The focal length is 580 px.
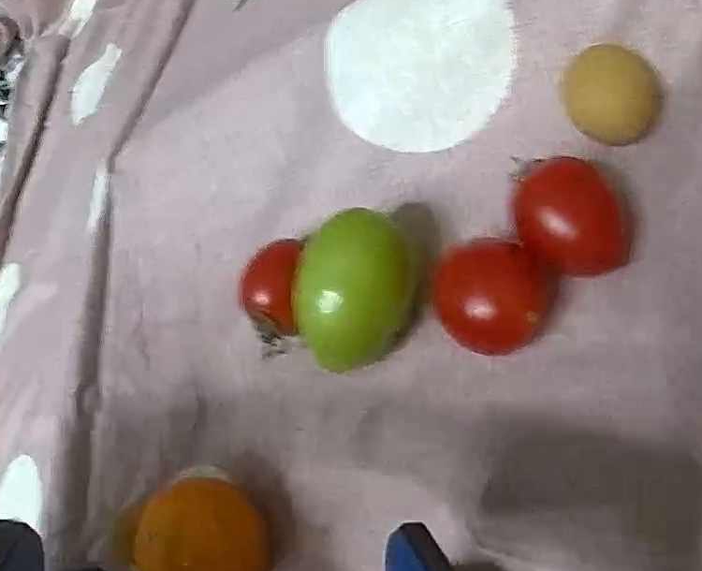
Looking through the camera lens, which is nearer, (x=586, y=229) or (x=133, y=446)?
(x=586, y=229)

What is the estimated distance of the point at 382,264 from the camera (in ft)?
0.495

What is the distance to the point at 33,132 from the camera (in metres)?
0.438

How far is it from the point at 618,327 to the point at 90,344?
0.677 feet

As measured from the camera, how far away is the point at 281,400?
0.185m

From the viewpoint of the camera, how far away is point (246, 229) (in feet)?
0.696

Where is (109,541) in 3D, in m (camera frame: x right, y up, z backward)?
(-0.096, -0.103, -0.200)

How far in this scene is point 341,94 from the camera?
0.616 ft

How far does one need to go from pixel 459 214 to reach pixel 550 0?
74 millimetres

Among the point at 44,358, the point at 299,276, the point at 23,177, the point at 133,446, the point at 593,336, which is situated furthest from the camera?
the point at 23,177

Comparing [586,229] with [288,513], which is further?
[288,513]

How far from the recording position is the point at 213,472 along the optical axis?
192 millimetres

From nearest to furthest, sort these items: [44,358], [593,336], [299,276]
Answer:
[593,336]
[299,276]
[44,358]

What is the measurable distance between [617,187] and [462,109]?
0.054 meters

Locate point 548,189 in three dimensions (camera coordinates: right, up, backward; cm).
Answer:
(4.7, 2.4, -13.1)

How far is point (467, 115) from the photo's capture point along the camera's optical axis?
6.73 inches

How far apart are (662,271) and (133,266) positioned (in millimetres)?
209

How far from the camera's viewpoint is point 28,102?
459mm

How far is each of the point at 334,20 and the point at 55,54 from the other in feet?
1.363

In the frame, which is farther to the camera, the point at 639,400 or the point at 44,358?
the point at 44,358

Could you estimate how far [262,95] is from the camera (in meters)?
0.211

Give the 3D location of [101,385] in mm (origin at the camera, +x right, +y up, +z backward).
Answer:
(-106, -41, -226)

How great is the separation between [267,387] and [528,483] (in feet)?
0.314
